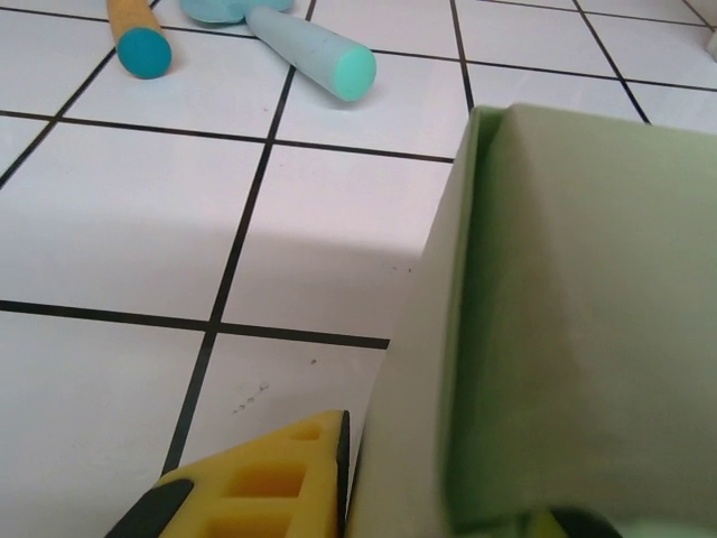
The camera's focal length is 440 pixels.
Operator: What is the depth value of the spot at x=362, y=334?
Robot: 5.8 inches.
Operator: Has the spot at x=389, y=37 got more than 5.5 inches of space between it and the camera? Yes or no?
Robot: Yes.
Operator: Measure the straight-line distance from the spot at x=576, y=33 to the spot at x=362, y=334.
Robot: 11.5 inches.
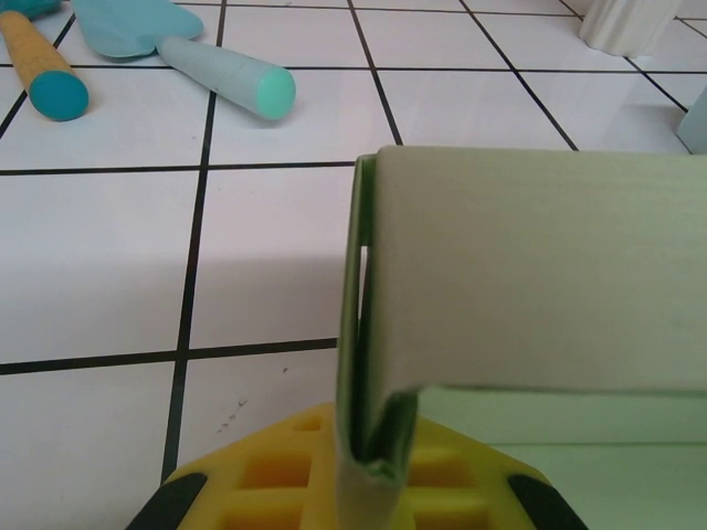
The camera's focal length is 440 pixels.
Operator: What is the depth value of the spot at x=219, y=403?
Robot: 5.4 inches.
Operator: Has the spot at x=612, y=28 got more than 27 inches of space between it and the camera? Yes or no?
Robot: No.
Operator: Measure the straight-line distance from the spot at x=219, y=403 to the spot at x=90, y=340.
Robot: 2.0 inches.
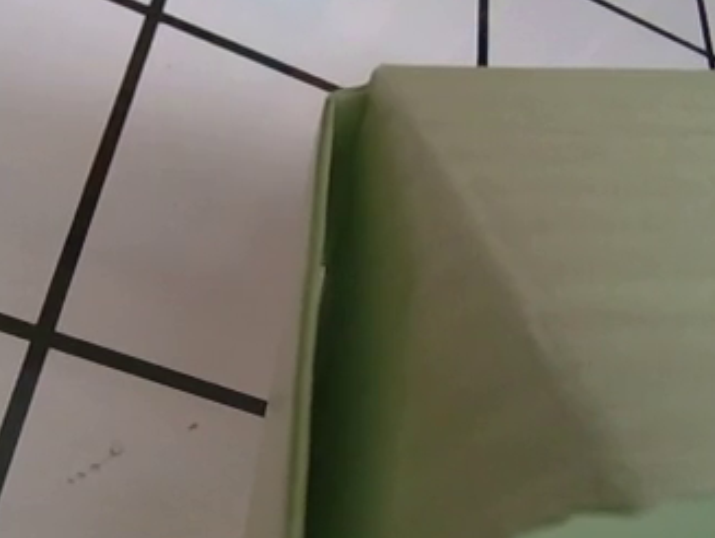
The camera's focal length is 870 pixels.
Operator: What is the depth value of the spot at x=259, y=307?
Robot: 7.6 inches.
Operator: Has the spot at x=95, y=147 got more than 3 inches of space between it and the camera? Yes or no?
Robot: Yes.
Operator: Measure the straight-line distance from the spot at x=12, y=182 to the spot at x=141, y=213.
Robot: 1.1 inches.
